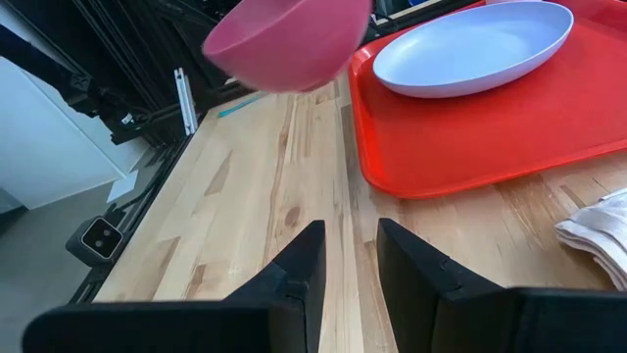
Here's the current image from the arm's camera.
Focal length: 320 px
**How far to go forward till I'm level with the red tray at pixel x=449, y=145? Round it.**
It's 24 cm.

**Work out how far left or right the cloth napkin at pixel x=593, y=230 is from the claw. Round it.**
My estimate is 16 cm right.

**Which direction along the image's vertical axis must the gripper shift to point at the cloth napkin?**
Head down to aim at the cloth napkin.

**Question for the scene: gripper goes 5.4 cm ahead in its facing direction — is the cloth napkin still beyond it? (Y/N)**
Y

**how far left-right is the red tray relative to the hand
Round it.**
Should be 13 cm right.

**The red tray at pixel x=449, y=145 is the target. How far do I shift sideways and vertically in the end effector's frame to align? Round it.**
Go 13 cm right and 3 cm down.

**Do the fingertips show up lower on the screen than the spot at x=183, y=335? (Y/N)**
N.

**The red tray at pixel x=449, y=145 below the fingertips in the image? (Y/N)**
N.

